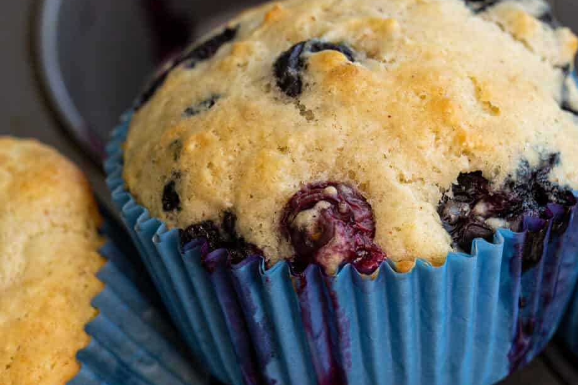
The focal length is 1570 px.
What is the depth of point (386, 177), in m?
0.21
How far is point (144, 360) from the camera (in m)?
0.23
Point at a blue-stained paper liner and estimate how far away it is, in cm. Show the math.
Pixel: (370, 314)
Opposite edges: (173, 314), (567, 301)
Apparent size = √((567 - 173)² + (314 - 301)²) = 394 px
Actual size ≈ 5.5 cm
Distance from the camera = focal length × actual size / apparent size = 1570 × 5.5 / 394 = 21.9 cm
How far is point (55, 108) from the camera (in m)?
0.27
